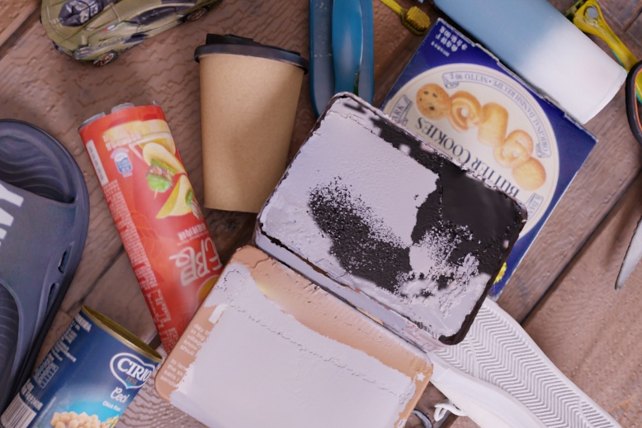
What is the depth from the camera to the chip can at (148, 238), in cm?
60.8
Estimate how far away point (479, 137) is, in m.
0.647
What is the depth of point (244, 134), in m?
0.570
